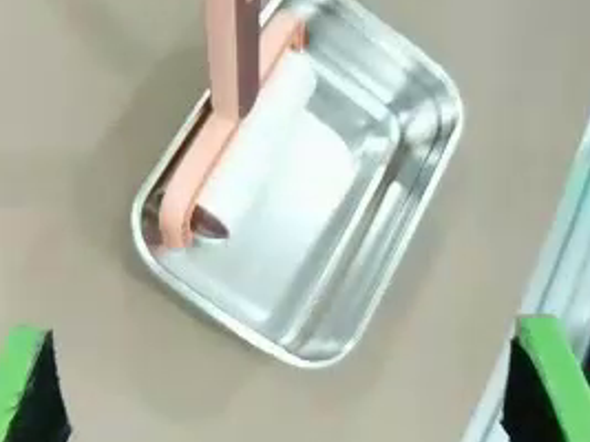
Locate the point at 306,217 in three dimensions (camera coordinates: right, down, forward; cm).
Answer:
(0.6, -0.2, 44.7)

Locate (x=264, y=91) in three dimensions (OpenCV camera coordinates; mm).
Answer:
(-15, -63, 392)

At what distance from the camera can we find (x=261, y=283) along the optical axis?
1.405ft

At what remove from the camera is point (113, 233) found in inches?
15.76

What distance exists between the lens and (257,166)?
0.391 meters

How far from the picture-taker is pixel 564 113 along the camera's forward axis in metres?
0.546

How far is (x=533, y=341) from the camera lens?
0.428ft

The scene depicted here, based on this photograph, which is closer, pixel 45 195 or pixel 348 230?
pixel 45 195

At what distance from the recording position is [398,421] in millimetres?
449

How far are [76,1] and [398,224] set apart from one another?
21.2cm

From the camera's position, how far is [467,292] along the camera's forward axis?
1.586ft

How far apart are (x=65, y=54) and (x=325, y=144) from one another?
0.155 metres

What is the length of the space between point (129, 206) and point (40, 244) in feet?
0.164

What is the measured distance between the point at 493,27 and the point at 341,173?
0.170 meters

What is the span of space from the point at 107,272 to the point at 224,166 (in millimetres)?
82

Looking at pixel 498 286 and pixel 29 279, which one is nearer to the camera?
pixel 29 279

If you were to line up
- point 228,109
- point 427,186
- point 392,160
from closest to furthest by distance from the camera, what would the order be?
point 228,109
point 427,186
point 392,160

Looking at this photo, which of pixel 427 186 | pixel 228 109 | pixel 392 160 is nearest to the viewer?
pixel 228 109

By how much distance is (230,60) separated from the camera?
33.0 cm

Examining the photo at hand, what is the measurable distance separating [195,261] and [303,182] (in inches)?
3.11

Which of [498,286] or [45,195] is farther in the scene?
[498,286]

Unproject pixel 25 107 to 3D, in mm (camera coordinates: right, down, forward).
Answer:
(-138, -56, 392)

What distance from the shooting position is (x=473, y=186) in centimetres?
50.0
